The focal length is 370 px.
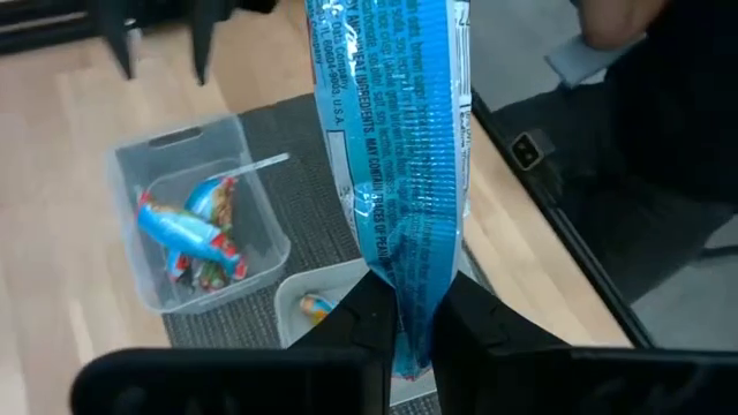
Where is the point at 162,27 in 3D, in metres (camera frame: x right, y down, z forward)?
(-0.326, -0.285, 0.574)

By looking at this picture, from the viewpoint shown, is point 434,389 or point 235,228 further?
point 235,228

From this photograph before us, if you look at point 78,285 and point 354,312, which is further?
point 78,285

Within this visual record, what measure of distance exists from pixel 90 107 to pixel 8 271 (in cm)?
22.8

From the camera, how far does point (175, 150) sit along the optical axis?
48.7cm

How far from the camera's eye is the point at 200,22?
259mm

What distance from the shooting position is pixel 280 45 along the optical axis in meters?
0.59

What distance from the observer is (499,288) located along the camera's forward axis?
0.47m

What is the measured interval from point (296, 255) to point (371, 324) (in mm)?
397

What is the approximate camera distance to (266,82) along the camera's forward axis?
1.822 ft

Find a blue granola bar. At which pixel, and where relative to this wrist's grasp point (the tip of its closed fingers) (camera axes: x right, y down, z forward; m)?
[398,173], offset (-0.005, -0.026, -0.036)

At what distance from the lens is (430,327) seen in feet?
0.28

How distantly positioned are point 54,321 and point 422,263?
473 mm

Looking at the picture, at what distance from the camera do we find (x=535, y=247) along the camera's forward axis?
505 mm

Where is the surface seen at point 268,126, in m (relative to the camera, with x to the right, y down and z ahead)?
(-0.146, -0.118, 0.524)

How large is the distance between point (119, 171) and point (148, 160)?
0.04 metres

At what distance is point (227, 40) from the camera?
580 millimetres

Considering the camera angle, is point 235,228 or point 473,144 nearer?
point 235,228
